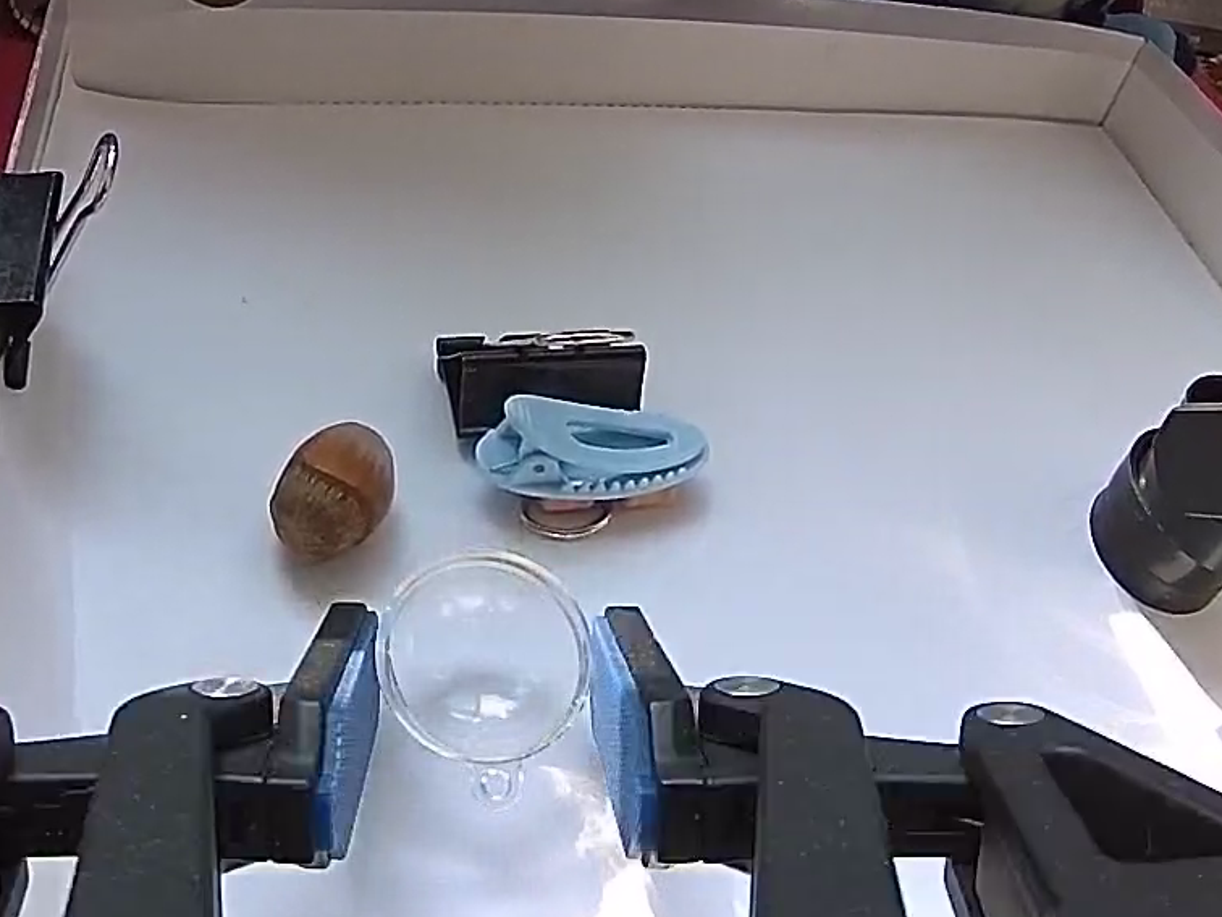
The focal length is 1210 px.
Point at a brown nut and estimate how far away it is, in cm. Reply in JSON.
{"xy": [333, 494], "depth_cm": 18.1}
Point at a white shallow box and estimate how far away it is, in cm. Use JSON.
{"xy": [925, 261], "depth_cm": 27.0}
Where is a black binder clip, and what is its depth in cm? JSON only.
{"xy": [18, 230], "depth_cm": 18.4}
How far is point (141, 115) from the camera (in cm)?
26.3
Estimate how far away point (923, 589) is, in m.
0.203
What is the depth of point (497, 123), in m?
0.281
